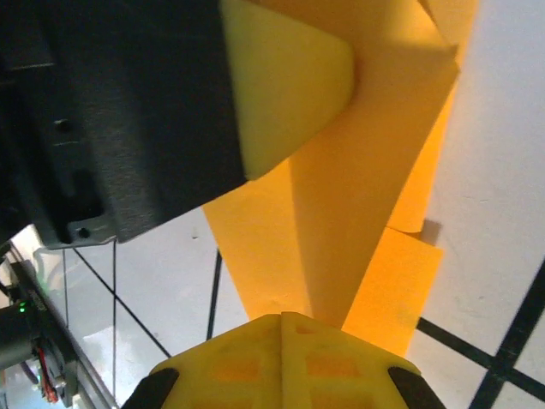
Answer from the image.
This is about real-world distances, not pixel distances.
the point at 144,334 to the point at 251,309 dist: 11 cm
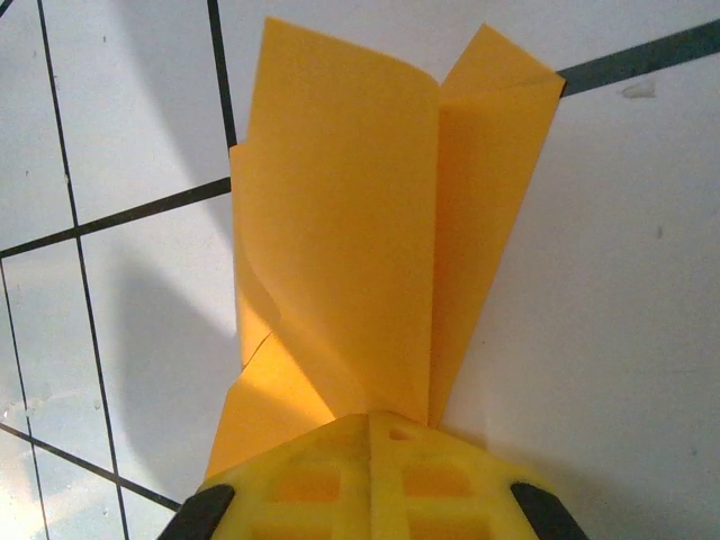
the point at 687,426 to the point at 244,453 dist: 10 cm
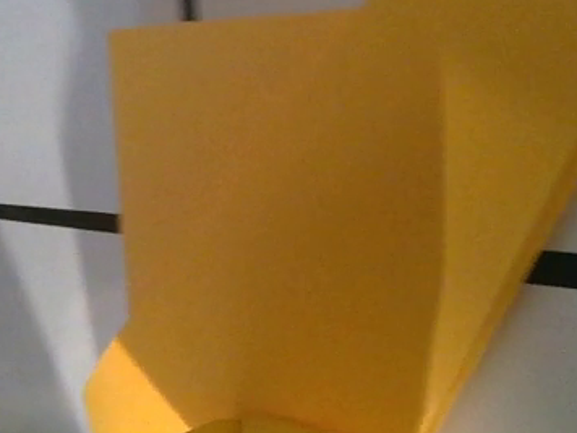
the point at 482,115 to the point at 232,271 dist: 4 cm
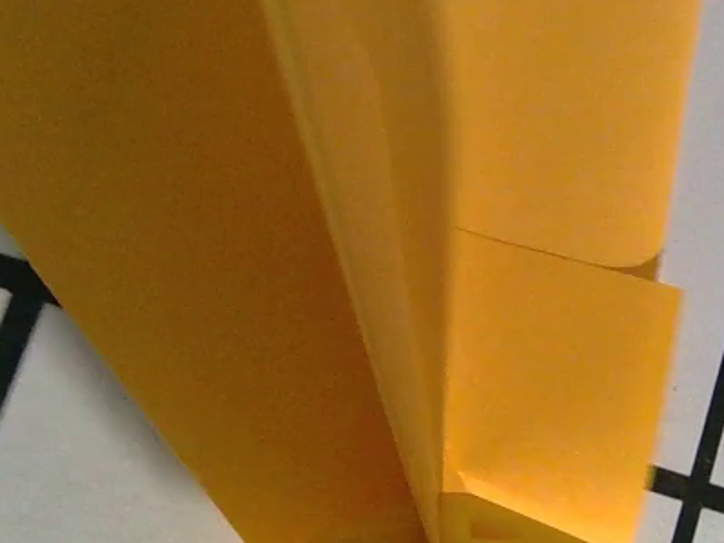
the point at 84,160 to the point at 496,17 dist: 6 cm
